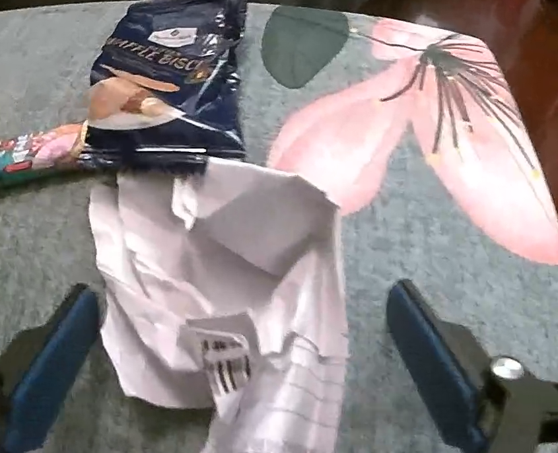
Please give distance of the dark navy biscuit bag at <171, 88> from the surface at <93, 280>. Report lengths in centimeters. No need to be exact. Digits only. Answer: 8
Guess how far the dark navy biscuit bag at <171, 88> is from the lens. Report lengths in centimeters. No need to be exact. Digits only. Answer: 14
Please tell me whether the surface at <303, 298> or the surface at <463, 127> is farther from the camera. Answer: surface at <463, 127>
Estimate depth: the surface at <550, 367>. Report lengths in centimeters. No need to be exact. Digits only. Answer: 12
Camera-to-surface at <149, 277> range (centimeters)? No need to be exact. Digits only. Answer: 11
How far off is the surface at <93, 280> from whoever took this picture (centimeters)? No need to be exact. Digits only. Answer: 13
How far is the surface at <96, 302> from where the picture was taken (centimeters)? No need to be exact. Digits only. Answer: 11
